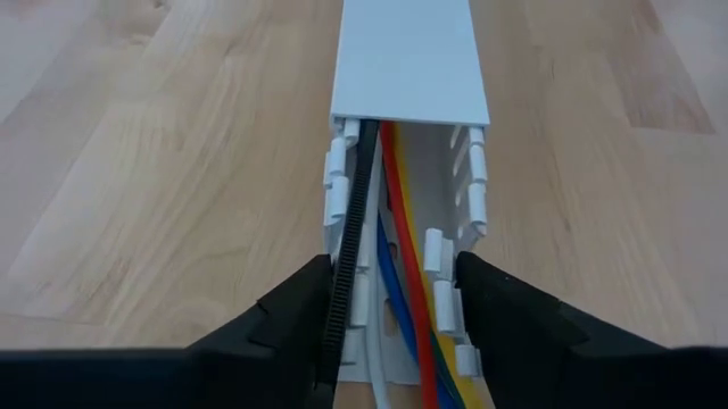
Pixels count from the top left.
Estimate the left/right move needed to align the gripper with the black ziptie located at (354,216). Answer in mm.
14 millimeters to the left to line up with the black ziptie located at (354,216).
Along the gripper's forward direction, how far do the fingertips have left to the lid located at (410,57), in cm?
Close to 3.6 centimeters.
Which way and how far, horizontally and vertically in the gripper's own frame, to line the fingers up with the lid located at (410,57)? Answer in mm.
Aligning the claw with the lid located at (410,57) in the end effector's frame takes 4 millimeters to the right and 61 millimeters up.
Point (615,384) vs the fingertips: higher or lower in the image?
Point (615,384) is lower in the image.
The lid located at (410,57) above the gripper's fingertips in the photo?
Yes.
